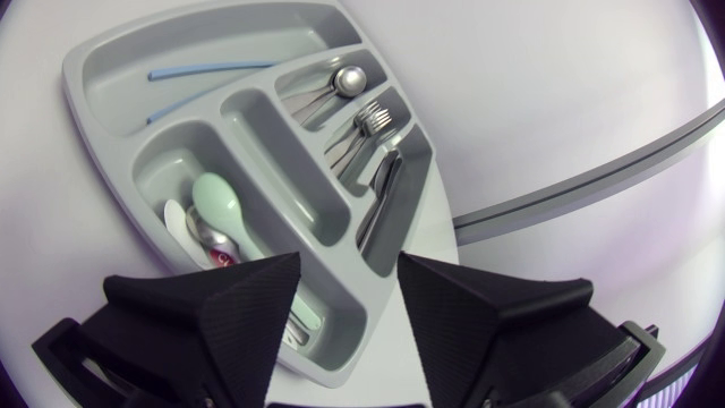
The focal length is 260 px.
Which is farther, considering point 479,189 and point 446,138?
point 479,189

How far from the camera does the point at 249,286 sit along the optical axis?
6.3 centimetres

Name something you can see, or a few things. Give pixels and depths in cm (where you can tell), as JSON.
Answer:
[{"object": "green spoon", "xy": [221, 206], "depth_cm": 13.5}, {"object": "white spoon", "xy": [175, 221], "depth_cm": 12.3}, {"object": "grey organizer", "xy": [85, 68]}]

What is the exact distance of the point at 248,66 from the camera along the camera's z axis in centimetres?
21.5

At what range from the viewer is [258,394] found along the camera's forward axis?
0.209ft

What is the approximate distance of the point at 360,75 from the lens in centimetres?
34.1

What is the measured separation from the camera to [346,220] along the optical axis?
7.70 inches

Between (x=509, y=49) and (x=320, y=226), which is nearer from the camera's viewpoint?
(x=320, y=226)

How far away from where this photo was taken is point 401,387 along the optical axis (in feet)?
0.768

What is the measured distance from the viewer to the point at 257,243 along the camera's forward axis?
168mm

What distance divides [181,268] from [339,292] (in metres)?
0.112

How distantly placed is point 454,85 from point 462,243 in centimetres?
38.5

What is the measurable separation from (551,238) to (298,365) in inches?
37.96

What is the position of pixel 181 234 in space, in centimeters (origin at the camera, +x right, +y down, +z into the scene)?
(-9.9, 2.5, 12.5)

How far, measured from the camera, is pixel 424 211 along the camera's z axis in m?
0.426

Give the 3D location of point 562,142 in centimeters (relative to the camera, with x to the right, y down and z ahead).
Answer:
(59.8, -13.9, 54.2)

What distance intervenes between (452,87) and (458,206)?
0.400 m

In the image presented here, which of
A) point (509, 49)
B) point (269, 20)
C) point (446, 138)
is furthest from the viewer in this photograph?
point (446, 138)
